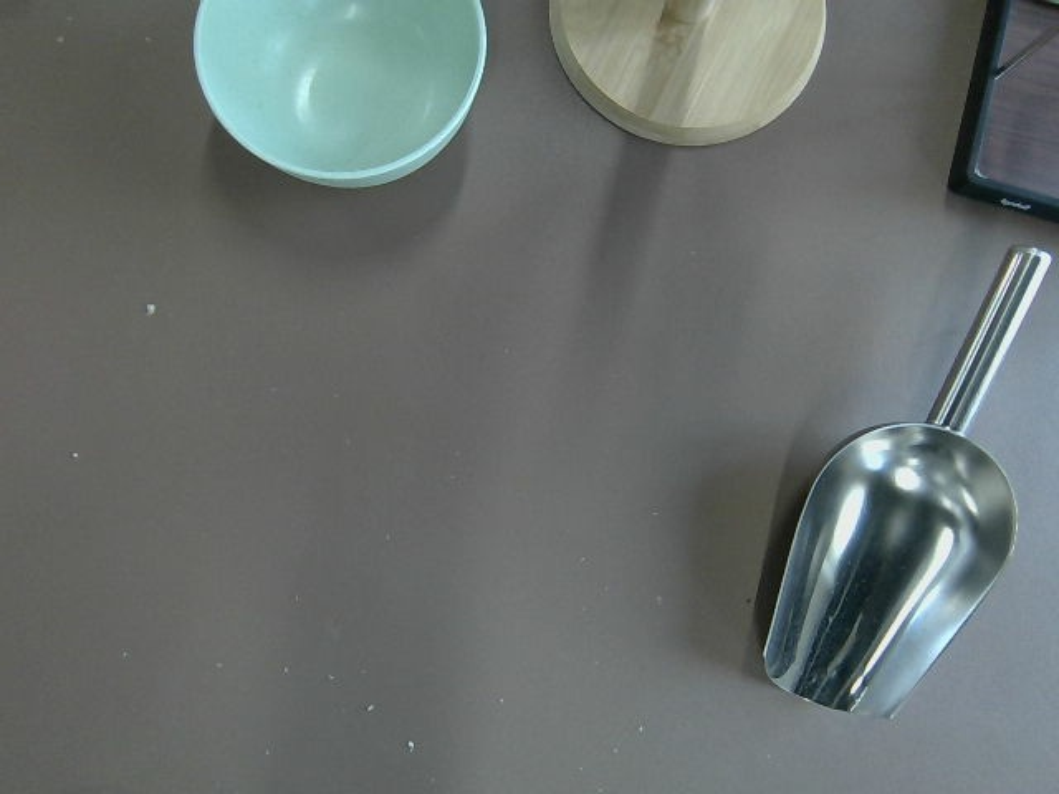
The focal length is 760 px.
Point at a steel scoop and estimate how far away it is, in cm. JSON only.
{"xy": [886, 563], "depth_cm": 37.0}
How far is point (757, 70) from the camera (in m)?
0.405
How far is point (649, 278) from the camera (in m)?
0.401
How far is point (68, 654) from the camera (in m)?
0.374
